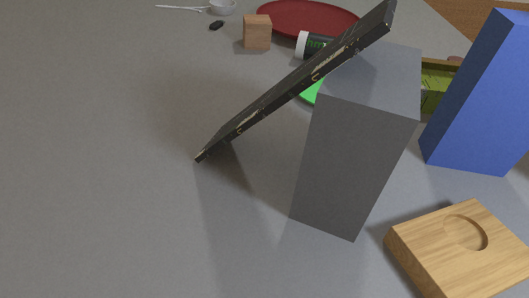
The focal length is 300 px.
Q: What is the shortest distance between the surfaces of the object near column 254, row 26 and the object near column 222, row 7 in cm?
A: 12.4cm.
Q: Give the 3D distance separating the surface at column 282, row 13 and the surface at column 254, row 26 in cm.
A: 20.3cm.
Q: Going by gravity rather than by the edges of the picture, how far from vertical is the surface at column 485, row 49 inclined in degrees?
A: 0 deg.
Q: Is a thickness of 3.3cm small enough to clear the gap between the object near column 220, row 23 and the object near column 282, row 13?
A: Yep.
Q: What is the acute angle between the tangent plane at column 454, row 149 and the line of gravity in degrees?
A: 0 deg.
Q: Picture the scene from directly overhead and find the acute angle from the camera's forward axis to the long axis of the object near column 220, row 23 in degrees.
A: 19 deg.
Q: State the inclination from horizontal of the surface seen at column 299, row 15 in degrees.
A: 0 deg.
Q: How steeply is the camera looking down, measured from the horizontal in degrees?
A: 43 deg.
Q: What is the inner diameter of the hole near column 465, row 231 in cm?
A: 3.7cm.
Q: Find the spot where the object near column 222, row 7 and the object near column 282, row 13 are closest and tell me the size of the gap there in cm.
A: 5.4cm.
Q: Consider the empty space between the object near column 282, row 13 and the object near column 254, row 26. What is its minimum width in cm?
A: 0.9cm.
